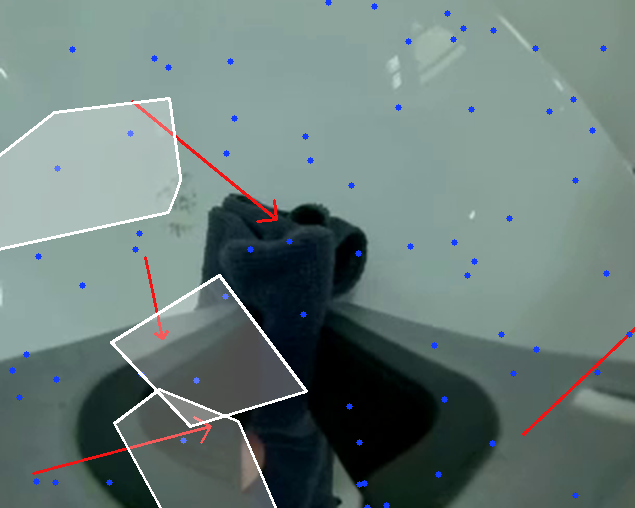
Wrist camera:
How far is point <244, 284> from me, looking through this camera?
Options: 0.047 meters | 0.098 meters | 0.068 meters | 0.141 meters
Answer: 0.098 meters
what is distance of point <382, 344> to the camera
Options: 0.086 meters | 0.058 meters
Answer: 0.086 meters
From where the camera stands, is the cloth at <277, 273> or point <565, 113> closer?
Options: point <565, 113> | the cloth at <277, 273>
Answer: the cloth at <277, 273>
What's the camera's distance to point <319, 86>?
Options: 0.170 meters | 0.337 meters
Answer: 0.170 meters
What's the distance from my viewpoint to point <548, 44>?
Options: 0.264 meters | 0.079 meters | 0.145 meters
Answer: 0.145 meters
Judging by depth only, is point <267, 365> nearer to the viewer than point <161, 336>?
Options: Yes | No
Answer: No
